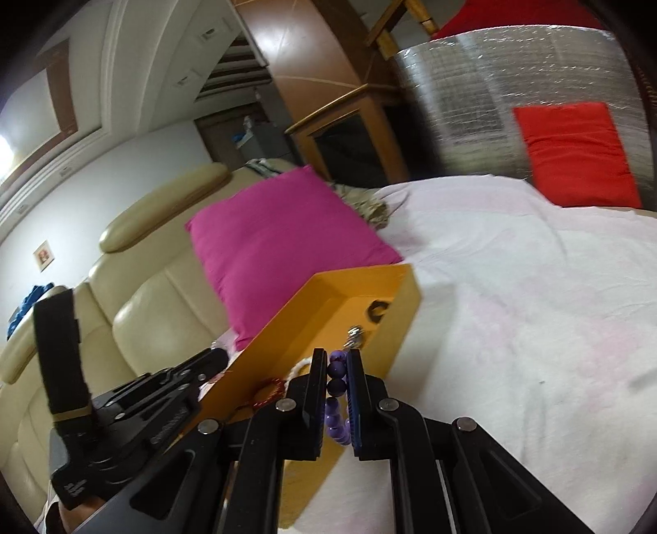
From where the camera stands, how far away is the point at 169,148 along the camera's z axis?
298.2cm

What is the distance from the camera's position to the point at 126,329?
0.469 meters

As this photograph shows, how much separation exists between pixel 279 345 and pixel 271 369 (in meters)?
0.042

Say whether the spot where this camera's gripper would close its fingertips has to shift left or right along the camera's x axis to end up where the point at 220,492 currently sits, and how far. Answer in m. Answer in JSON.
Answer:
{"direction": "left", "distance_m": 0.032}

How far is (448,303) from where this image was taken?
13.08 inches

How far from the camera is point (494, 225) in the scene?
43.4cm

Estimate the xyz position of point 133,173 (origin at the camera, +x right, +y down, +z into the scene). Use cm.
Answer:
(-303.8, -175.7, 264.7)

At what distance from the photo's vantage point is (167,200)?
610 millimetres

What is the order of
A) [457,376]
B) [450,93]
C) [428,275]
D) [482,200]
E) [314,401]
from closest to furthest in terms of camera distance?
[314,401]
[457,376]
[428,275]
[482,200]
[450,93]

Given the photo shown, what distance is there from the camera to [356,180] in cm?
96.5

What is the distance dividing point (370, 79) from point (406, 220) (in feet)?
2.040

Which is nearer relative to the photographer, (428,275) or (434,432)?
(434,432)

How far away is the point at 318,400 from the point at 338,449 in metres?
0.177

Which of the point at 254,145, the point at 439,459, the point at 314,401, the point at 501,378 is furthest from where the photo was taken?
the point at 254,145

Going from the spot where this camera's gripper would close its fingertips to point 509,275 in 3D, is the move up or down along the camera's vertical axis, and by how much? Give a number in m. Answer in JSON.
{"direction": "up", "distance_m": 0.058}

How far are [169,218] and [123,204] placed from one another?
3.451 m

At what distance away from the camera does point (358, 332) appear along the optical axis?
34.7 cm

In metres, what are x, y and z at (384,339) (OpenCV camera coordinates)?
(0.058, 0.057, 0.275)

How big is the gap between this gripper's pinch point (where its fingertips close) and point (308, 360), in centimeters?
23.1

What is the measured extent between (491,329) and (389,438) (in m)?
0.260

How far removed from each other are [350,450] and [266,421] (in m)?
0.196

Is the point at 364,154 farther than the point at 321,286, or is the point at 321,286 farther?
the point at 364,154

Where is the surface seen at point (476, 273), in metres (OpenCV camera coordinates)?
(0.234, -0.025, 0.361)

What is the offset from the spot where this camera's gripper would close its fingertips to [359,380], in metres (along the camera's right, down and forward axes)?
(0.010, 0.000, -0.034)

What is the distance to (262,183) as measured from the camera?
0.565 metres

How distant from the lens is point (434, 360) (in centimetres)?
26.6

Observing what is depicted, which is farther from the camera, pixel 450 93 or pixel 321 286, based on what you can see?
pixel 450 93
